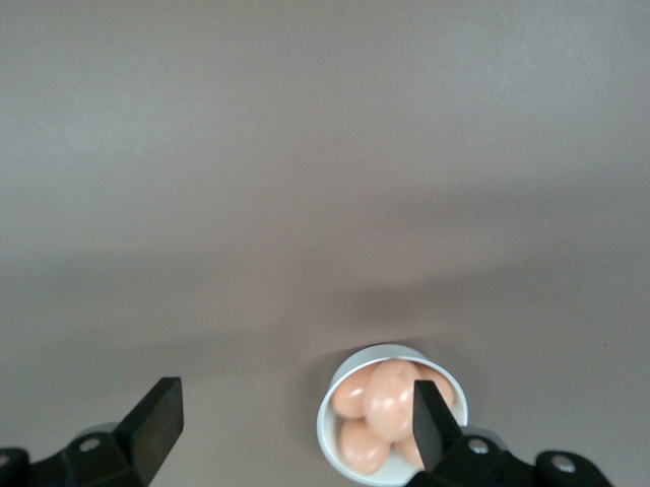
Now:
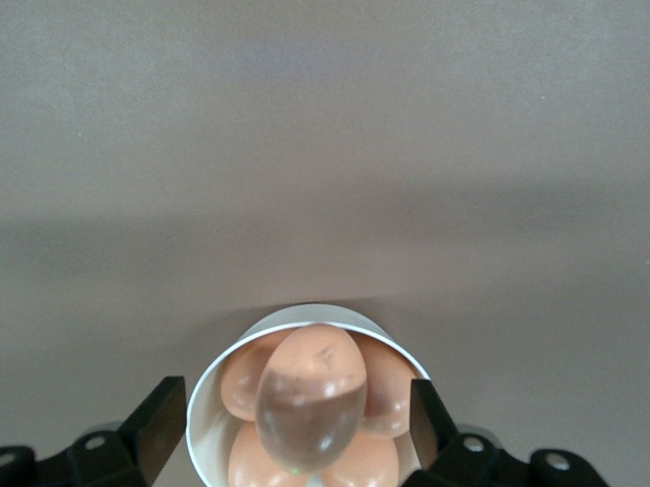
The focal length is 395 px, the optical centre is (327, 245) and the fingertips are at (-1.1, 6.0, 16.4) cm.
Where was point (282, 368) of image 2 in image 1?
[379, 385]
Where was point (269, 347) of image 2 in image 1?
[367, 374]
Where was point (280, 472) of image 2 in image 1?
[375, 448]
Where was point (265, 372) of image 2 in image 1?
[369, 388]
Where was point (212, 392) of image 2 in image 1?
[330, 402]
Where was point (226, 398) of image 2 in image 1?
[340, 405]
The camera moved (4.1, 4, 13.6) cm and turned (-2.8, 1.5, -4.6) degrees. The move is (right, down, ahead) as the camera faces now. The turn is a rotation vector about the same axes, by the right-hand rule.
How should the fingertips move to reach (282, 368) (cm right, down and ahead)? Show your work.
Match in image 1: (379, 385)
Lens distortion: small
With the camera's turn undone = (379, 385) rotated by (2.8, -1.5, 4.6) degrees = (357, 367)
Shift in x = 357 − 282 = 75 px
Pixels from centre = 357 − 327 = 30 px
Depth = (focal length × move right − pixels from centre × move ahead) ÷ shift = (395 × 4.1 − 30 × 13.6) ÷ 75 = (1619.5 − 408) ÷ 75 = 1211.5 ÷ 75 = 16.2 cm
Right of the camera = (x − centre x) × depth ÷ focal length = (282 − 327) × 16.2 ÷ 395 = -1.8 cm
Down from the camera = (y − centre y) × depth ÷ focal length = (368 − 245) × 16.2 ÷ 395 = 5.0 cm
From the fingertips = (right, down, depth) − fingertips = (-1.8, 5.0, 16.2) − (-1.1, 6.0, 16.4) = (-0.7, -1.0, -0.2) cm
Is that point where the fingertips would close? yes
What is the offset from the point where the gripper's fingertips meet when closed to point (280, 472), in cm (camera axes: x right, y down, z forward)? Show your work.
Match in image 1: (375, 448)
Lens distortion: small
With the camera's turn undone = (375, 448) rotated by (2.8, -1.5, 4.6) degrees = (348, 426)
Shift in x = 348 − 280 = 68 px
Pixels from centre = 348 − 327 = 21 px
Depth = (focal length × move right − pixels from centre × move ahead) ÷ shift = (395 × 4.1 − 21 × 13.6) ÷ 68 = (1619.5 − 285.6) ÷ 68 = 1333.9 ÷ 68 = 19.6 cm
Right of the camera ≈ -2.4 cm
Down from the camera ≈ 11.4 cm
From the fingertips = (right, down, depth) − fingertips = (-2.4, 11.4, 19.6) − (-1.1, 6.0, 16.4) = (-1.3, 5.4, 3.2) cm
Is that point where the fingertips would close? no
